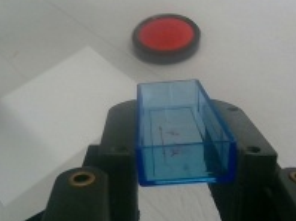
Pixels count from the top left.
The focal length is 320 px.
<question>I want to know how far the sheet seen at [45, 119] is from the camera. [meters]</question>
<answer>0.280</answer>
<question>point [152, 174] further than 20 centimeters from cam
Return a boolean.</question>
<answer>False</answer>
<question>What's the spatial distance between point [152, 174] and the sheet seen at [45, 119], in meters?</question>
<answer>0.219</answer>
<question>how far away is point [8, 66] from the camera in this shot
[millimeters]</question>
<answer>332</answer>
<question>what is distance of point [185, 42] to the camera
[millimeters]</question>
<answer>315</answer>
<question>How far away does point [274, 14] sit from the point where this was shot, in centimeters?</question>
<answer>35.3</answer>
